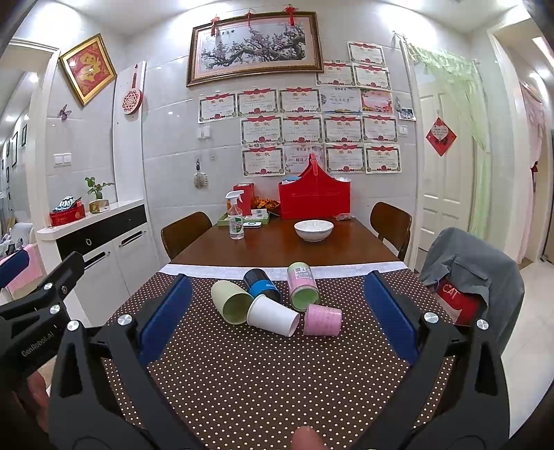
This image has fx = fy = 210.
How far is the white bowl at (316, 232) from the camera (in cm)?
88.7
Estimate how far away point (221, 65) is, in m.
1.24
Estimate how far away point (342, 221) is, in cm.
114.7
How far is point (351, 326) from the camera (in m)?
0.39
